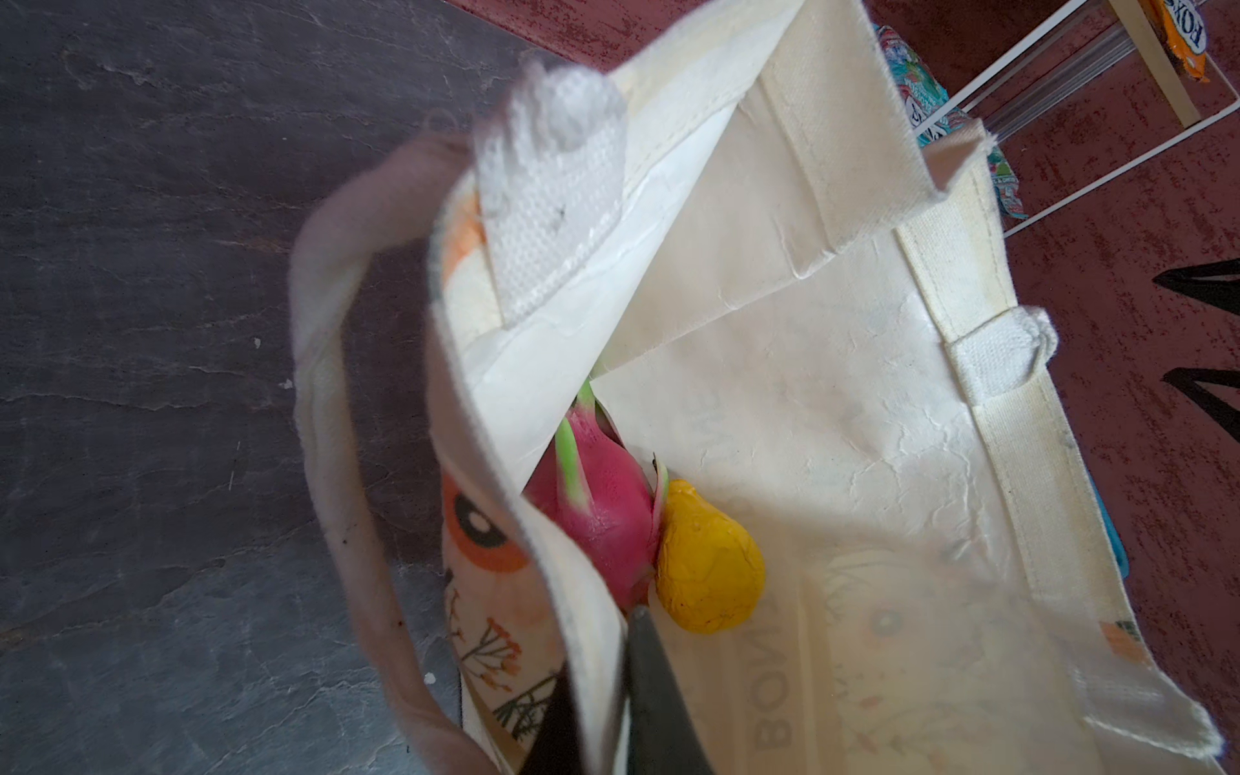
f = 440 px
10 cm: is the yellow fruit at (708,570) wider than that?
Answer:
no
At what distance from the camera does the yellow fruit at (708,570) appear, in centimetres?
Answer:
24.6
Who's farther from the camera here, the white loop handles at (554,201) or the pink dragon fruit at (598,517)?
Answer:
pink dragon fruit
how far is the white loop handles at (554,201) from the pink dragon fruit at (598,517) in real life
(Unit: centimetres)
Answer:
18.4
